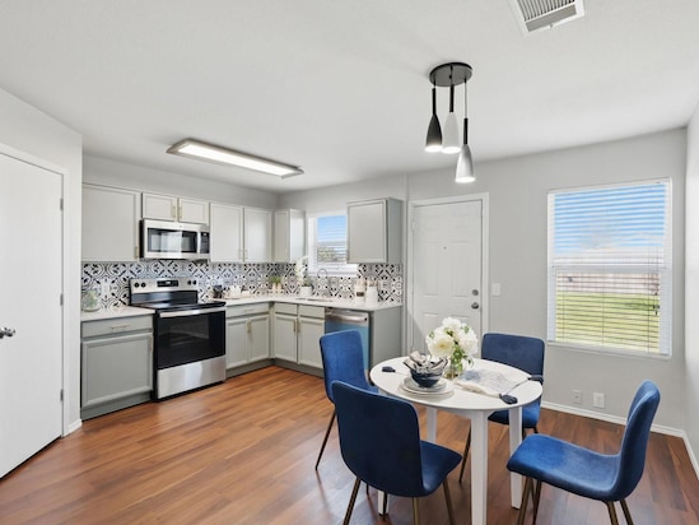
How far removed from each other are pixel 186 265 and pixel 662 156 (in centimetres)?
481

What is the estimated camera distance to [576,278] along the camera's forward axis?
3.48 metres

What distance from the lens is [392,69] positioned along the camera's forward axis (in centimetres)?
214

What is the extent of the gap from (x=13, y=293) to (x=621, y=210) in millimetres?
4518

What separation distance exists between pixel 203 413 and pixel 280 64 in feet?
9.65

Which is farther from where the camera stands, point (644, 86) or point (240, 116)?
point (240, 116)

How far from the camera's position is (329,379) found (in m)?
2.67

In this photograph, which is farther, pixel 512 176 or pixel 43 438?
pixel 512 176

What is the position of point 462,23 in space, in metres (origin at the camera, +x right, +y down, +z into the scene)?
(0.50, -1.05, 1.73)

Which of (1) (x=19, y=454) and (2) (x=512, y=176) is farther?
(2) (x=512, y=176)

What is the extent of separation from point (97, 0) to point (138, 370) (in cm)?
305

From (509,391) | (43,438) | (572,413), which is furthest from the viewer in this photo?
(572,413)

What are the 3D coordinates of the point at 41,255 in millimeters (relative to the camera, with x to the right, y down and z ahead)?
(-2158, -49, 2810)

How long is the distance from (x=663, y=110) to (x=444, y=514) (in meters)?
2.93

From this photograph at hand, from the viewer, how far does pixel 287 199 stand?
581 centimetres

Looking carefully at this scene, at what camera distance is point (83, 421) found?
3.36 m

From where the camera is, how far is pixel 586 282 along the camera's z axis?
343cm

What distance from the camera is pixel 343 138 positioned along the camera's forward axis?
333 cm

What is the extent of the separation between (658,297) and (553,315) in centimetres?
80

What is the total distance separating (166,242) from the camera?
4295mm

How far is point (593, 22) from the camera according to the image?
1.71 meters

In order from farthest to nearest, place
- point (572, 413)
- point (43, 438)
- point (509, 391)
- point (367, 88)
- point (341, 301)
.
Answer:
point (341, 301) → point (572, 413) → point (43, 438) → point (367, 88) → point (509, 391)

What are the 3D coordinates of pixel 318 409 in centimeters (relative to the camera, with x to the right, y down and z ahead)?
(-28, 135, 364)
